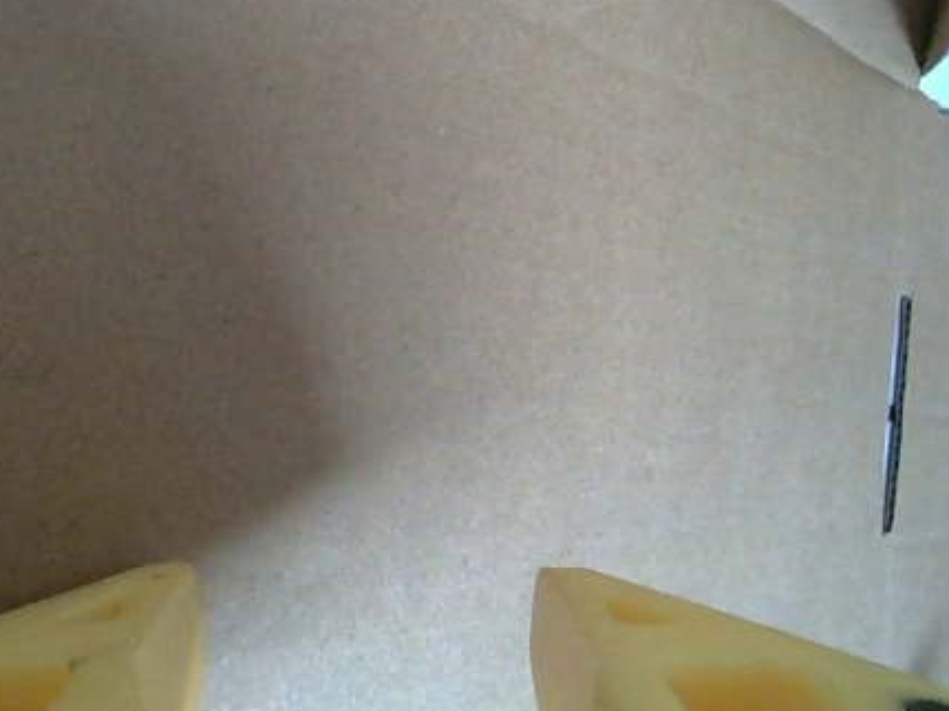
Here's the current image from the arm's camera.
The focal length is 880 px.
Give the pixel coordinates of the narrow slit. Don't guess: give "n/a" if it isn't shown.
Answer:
(897, 420)
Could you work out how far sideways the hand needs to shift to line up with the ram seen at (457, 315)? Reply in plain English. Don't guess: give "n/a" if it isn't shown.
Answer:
n/a
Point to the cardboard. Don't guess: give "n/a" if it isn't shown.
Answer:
(314, 153)
